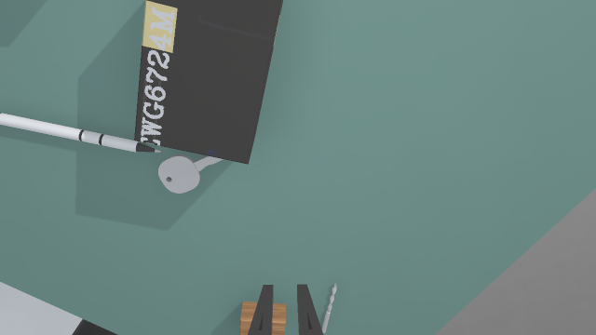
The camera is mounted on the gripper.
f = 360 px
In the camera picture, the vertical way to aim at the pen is up.
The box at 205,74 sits 189 mm from the camera.
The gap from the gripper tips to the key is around 138 mm.
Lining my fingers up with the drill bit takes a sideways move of 36 mm to the right.
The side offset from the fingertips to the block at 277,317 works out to 7 mm to the left.
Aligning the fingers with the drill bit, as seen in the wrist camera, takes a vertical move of 124 mm down.
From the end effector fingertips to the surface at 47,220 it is 217 mm.
